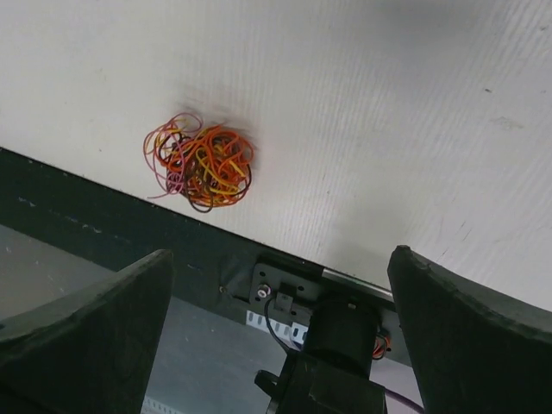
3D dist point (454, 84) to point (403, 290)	15.7 cm
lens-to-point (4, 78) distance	34.3 cm
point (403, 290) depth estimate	13.1 cm
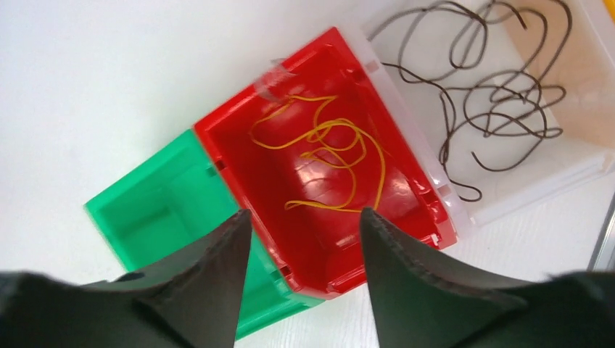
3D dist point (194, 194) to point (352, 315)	19.9 cm
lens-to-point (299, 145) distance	28.2 cm
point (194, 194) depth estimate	31.7 cm
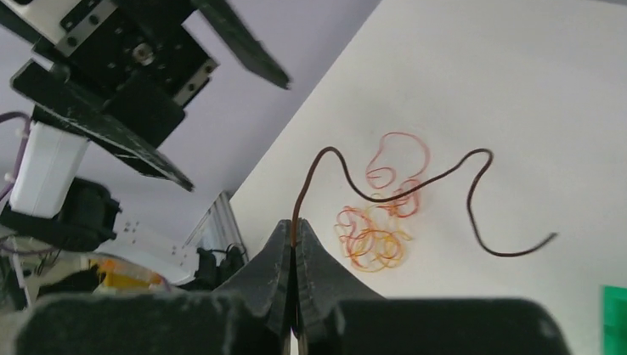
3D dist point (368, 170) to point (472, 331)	63.9 cm
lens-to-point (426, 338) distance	3.1 cm
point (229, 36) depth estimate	25.1 cm
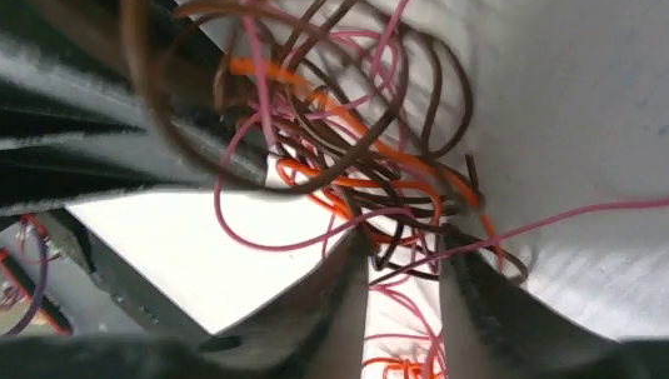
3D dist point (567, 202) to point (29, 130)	12.3 cm
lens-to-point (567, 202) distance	11.9 cm
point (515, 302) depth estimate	8.7 cm
